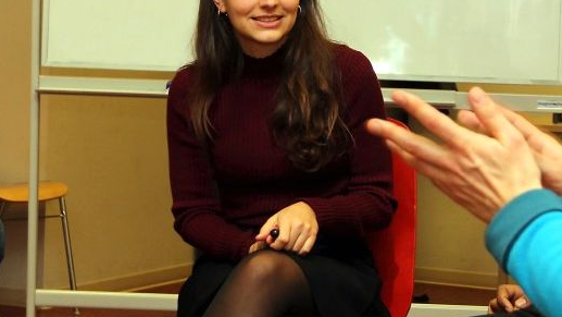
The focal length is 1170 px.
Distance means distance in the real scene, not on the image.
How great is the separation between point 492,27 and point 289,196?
1.34m

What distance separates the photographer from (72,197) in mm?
4811

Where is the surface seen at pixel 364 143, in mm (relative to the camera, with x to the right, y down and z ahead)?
(163, -30, 2269)

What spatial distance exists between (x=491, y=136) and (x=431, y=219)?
175 inches

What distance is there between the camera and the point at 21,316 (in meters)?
4.44

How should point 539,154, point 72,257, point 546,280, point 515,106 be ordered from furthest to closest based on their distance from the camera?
point 72,257, point 515,106, point 539,154, point 546,280

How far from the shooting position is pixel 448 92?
342 cm

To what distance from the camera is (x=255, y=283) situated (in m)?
1.96

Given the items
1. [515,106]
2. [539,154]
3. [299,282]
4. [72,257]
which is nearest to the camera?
[539,154]

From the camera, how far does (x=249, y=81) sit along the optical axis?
2388 millimetres

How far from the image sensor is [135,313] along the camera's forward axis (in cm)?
463

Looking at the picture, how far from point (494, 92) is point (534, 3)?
295 mm

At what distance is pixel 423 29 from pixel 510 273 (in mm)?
2420

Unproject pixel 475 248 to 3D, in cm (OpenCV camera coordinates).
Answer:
(92, 43, 548)

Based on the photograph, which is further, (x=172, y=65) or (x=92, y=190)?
(x=92, y=190)

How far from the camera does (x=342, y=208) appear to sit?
7.11 ft

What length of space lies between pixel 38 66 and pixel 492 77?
135cm

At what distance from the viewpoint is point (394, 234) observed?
227 centimetres

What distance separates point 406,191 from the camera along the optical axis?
89.7 inches

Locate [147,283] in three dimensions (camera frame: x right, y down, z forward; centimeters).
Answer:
(-57, 54, 510)

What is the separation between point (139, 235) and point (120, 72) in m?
1.54

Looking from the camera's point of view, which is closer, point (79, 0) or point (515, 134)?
point (515, 134)

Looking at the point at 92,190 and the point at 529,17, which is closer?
the point at 529,17
